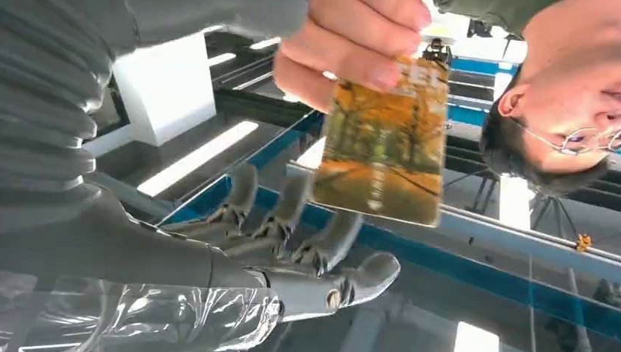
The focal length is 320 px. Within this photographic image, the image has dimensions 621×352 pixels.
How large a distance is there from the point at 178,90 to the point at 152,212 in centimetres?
163.5

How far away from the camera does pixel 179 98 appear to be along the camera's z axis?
148.60 inches

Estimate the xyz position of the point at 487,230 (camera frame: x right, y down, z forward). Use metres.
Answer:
(1.345, 0.416, 2.423)

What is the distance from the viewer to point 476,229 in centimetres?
245.2

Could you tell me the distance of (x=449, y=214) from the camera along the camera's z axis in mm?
2506

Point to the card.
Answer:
[386,147]

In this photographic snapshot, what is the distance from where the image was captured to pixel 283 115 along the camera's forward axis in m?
4.212

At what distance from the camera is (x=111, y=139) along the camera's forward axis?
3.652 meters

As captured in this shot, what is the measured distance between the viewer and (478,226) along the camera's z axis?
244.0 cm

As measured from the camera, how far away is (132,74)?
3229 millimetres

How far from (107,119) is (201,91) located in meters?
1.105

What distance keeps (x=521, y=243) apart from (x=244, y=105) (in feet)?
11.858

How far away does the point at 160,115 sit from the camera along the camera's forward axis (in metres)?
3.633

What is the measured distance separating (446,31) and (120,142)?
3589mm

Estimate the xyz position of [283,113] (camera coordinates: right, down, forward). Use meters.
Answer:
(-0.351, -0.822, 4.233)
